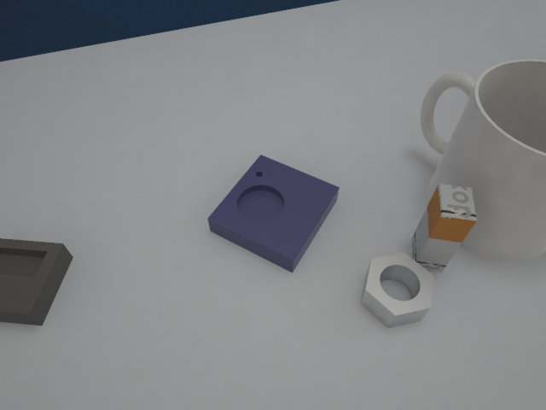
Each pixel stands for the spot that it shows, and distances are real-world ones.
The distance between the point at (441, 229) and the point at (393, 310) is 5.5 cm.
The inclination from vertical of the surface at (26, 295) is 90°.
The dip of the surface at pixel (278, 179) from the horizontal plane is 0°.
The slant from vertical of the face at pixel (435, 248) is 0°.
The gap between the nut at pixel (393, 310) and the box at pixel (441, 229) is 0.8 cm.
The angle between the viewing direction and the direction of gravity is 38°.
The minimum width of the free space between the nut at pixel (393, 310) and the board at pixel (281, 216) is 4.3 cm.
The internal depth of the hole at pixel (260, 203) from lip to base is 0.6 cm.
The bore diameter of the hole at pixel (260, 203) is 3.4 cm.
